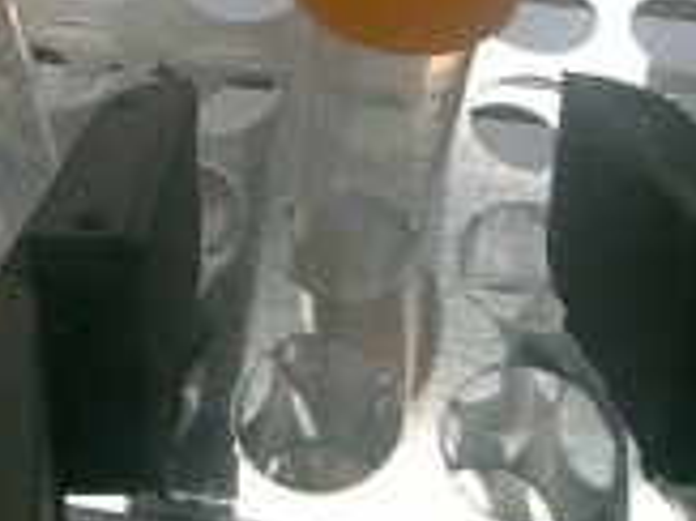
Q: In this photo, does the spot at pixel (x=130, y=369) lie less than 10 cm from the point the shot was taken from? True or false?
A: True
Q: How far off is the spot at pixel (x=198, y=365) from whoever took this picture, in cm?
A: 9.6 cm
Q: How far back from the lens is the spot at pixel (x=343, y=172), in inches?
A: 3.4 in
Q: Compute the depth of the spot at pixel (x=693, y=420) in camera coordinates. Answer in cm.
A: 7.9 cm
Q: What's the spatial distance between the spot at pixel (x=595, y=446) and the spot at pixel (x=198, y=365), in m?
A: 0.040 m
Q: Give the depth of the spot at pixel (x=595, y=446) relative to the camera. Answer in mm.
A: 93 mm
